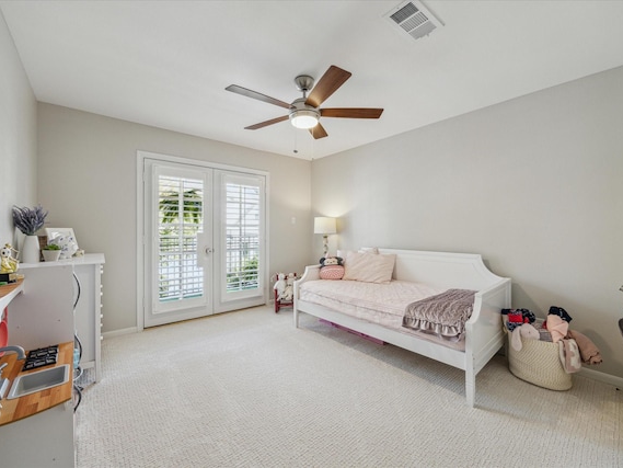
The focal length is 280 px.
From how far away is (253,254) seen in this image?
4412 mm

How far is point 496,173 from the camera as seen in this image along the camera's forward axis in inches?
111

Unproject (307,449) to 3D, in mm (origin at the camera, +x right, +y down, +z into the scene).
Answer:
(-24, 1229, 1575)

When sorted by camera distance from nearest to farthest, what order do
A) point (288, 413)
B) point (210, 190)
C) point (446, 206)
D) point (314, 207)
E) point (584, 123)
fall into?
point (288, 413)
point (584, 123)
point (446, 206)
point (210, 190)
point (314, 207)

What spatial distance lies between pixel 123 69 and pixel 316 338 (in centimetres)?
314

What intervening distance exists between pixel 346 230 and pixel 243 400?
2926 mm

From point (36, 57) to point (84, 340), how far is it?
7.27 feet

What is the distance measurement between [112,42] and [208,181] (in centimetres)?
205

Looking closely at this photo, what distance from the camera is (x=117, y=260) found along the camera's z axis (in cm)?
329

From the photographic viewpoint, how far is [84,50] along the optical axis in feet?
6.69

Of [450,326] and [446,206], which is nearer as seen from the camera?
[450,326]

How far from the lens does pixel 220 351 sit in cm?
284

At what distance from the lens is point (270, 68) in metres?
2.20

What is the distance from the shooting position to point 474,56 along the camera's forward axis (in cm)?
204

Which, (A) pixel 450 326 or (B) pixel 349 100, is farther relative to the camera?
(B) pixel 349 100

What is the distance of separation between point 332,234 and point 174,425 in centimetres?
332

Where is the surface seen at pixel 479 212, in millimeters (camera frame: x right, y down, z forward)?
(1797, -235, 2947)

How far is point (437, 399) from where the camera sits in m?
2.04

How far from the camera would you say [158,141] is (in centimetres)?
355

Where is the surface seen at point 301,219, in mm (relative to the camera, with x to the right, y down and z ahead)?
(-176, -256, 4990)

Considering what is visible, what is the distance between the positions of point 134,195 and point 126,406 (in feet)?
7.74

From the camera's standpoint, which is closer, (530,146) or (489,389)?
(489,389)

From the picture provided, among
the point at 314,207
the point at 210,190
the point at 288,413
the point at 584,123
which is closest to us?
the point at 288,413
